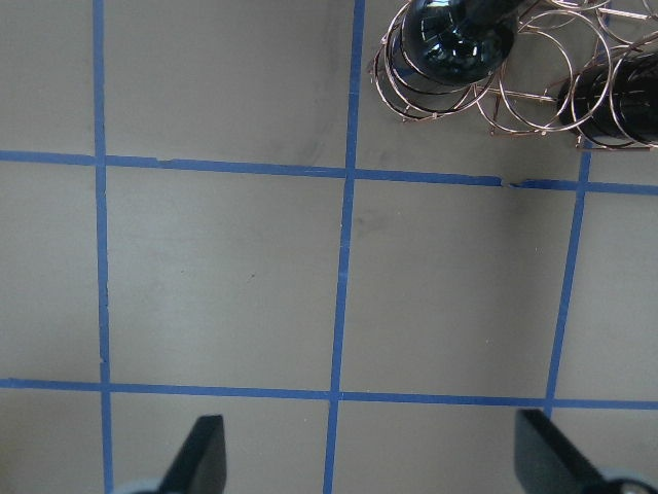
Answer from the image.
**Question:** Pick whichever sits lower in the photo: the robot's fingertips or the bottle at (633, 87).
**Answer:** The robot's fingertips.

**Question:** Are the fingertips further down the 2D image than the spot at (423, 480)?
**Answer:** No.

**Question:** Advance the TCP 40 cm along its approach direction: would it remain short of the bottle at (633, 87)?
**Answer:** No.

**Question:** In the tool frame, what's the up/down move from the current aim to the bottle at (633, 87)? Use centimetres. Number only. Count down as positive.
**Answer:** -15.6

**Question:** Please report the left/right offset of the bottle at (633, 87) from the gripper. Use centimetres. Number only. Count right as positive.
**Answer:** 20.7

